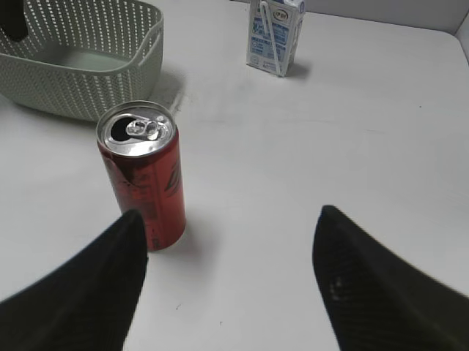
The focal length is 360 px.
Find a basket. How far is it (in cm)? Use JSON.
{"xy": [90, 56], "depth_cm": 51.6}
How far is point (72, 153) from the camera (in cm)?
40.8
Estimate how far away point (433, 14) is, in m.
0.58
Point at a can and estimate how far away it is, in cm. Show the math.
Location: (137, 133)
Endpoints: (113, 186), (180, 162)
Apparent size = sqrt((180 - 113)^2 + (186 - 162)^2) = 71 px
Real size: about 5.0 cm
Distance from the camera = focal length * real size / apparent size = 360 * 5.0 / 71 = 25.4 cm
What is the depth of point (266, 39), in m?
0.46
